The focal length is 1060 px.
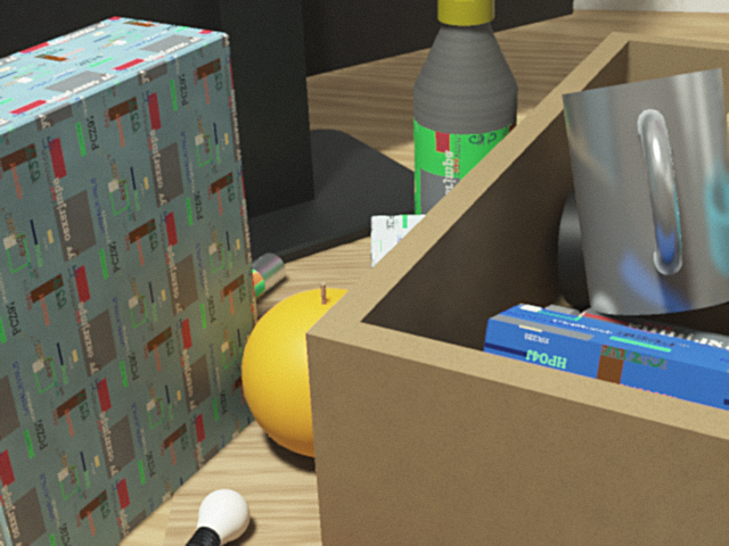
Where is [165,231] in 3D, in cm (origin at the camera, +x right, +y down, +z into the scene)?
(-8.1, -1.7, 42.8)

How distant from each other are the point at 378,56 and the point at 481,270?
0.984 feet

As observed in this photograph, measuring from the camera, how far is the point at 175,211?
0.431m

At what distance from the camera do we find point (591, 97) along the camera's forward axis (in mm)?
437

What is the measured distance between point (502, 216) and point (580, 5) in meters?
0.716

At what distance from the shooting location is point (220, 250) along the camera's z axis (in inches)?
18.23

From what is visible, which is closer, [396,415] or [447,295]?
[396,415]

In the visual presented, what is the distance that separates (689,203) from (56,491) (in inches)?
10.89

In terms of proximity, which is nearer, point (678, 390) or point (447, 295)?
point (678, 390)

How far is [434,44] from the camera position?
570 millimetres

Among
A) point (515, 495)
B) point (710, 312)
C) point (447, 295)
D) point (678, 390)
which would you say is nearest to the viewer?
point (515, 495)

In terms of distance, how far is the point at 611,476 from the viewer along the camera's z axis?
13.02 inches

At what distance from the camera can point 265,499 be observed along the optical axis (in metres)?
0.469

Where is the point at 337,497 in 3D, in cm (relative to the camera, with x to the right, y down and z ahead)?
(-1.0, 8.4, 39.5)

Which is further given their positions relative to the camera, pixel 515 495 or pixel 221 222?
pixel 221 222

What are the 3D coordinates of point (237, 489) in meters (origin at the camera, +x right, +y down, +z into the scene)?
(-0.057, 0.098, 0.476)

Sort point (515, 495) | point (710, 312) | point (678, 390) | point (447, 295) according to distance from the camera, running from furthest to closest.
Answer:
point (710, 312), point (447, 295), point (678, 390), point (515, 495)

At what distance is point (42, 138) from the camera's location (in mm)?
361

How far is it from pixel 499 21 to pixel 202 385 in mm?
422

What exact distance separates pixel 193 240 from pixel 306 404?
0.278 ft

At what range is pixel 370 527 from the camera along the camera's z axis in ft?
1.292

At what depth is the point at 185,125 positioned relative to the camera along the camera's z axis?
42.4cm

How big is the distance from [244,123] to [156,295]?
25.5cm
